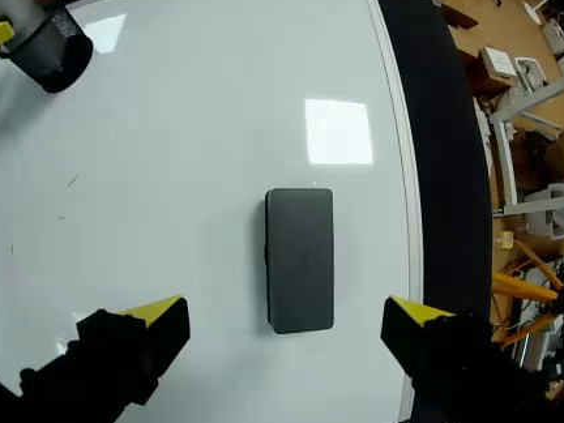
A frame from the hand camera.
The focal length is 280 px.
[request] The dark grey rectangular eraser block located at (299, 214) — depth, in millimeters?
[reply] 192 millimeters
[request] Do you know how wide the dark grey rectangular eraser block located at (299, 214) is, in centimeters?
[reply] 4.6 centimeters
